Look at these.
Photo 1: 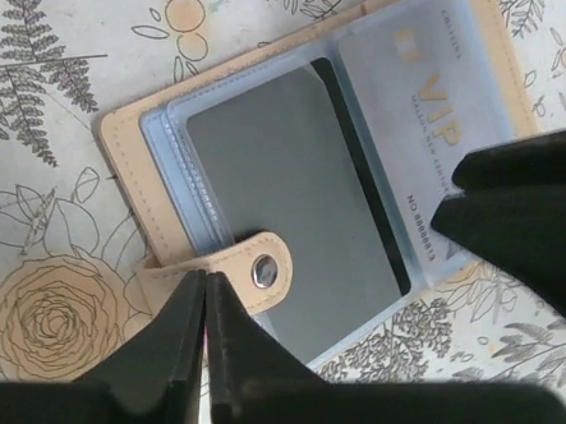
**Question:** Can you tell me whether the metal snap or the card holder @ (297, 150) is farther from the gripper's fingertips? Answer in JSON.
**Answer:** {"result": "card holder"}

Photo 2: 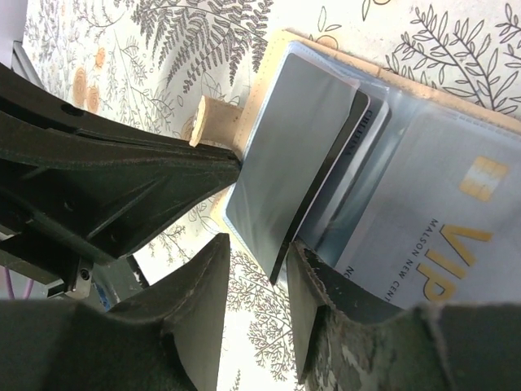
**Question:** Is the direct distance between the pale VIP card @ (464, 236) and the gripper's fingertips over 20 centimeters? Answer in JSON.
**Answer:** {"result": false}

